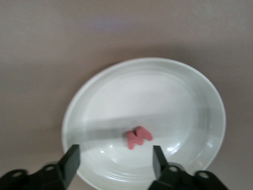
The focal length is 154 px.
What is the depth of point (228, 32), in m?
0.176
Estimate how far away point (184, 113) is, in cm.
20.1
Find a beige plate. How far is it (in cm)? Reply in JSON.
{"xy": [99, 85], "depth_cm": 16.7}
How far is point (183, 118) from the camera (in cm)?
20.4
